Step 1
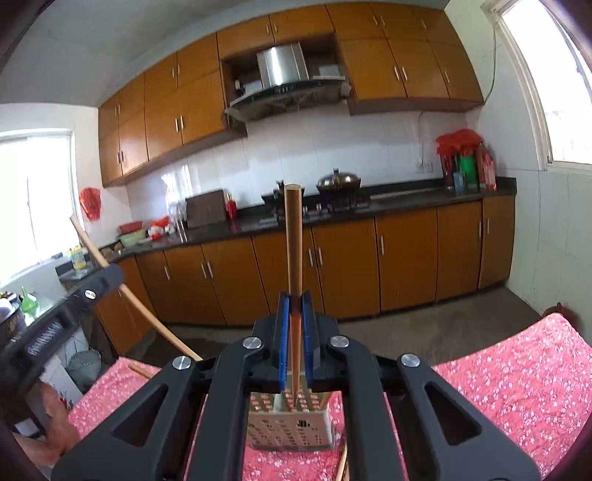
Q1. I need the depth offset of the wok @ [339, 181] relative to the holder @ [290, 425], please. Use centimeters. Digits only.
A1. 122

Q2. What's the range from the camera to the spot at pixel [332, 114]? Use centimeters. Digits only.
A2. 167

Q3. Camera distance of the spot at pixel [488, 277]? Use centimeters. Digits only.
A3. 125

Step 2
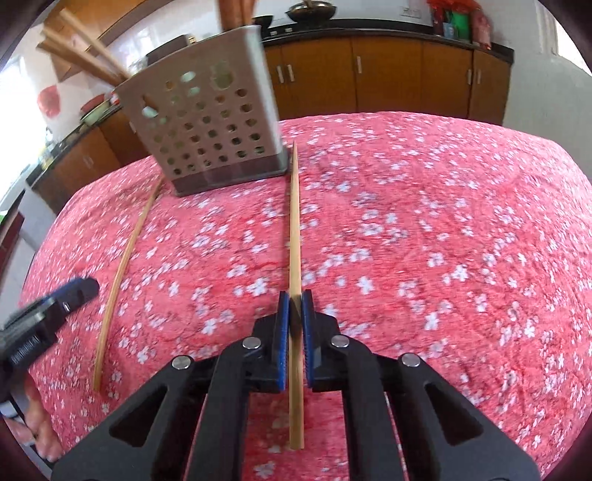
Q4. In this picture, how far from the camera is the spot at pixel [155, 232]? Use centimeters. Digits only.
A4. 20

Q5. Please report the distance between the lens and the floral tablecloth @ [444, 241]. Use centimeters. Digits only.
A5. 14

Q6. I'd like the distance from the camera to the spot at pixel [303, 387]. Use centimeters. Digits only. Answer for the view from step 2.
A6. 10

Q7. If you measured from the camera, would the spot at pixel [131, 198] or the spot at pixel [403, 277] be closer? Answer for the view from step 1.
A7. spot at pixel [403, 277]

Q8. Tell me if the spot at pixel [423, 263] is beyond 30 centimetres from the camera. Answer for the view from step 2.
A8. Nope

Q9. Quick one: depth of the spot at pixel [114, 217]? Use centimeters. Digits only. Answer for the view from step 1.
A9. 195

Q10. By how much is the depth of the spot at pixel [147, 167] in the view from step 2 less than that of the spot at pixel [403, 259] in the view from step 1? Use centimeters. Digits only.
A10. 101

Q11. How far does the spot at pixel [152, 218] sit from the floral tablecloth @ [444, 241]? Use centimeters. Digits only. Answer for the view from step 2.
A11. 27

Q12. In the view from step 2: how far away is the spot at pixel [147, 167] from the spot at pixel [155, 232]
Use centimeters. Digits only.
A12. 19

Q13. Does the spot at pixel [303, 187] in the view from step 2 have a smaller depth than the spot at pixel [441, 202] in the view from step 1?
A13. Yep

